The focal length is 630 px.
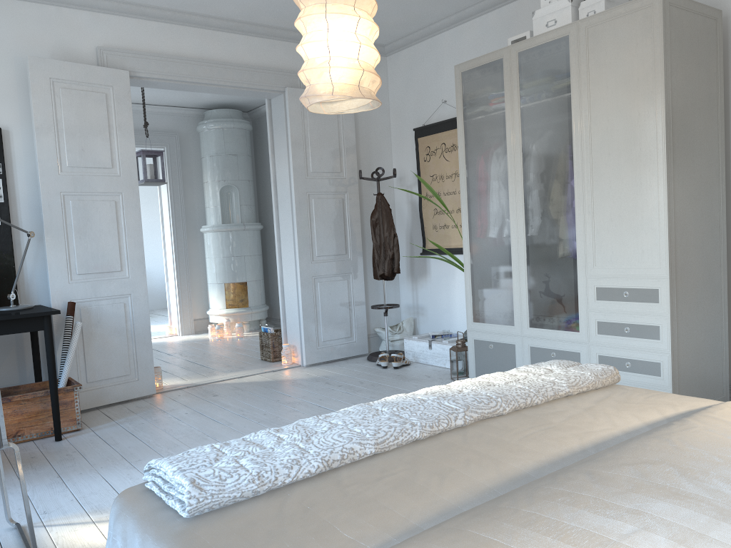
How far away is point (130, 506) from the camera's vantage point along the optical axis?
1341 millimetres

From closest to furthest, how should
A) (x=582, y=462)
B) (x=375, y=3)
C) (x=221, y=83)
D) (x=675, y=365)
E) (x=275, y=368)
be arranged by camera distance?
(x=582, y=462)
(x=375, y=3)
(x=675, y=365)
(x=221, y=83)
(x=275, y=368)

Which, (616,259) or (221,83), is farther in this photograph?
(221,83)

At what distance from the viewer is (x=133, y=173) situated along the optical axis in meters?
4.51

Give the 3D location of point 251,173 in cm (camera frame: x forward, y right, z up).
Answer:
(791, -142, 141)

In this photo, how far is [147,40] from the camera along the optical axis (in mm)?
4626

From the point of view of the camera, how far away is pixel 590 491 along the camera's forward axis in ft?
3.49

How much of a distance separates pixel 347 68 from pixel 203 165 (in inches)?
228

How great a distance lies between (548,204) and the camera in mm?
6294

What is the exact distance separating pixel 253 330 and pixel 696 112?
18.9ft

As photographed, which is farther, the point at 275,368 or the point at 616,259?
the point at 275,368

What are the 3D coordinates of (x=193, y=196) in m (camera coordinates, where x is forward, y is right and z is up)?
(7.98, -2.17, 1.12)

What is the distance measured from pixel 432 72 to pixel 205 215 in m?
3.83

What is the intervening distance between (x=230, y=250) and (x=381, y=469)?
21.5 ft

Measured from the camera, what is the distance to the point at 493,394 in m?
1.75

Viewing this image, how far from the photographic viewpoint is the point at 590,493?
106cm

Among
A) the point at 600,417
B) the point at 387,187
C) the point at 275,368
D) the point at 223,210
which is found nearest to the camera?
the point at 600,417

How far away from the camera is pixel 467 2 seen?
4.85 metres

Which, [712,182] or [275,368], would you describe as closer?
[712,182]

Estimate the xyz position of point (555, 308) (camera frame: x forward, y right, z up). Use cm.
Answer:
(576, 172, -21)

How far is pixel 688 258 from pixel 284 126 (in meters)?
3.35

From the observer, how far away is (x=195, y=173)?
8.00 meters

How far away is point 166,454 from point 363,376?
1.91 meters
